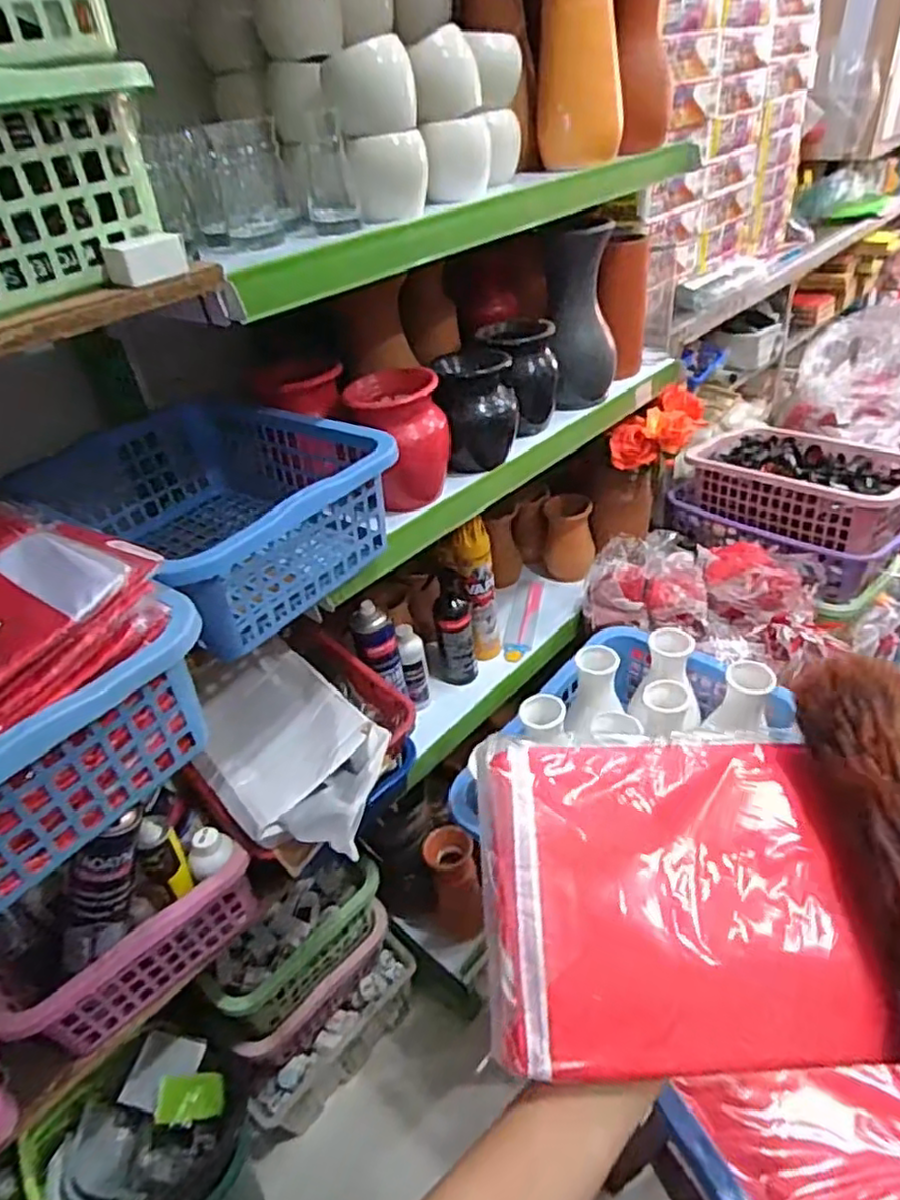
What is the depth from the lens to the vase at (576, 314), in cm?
108.7
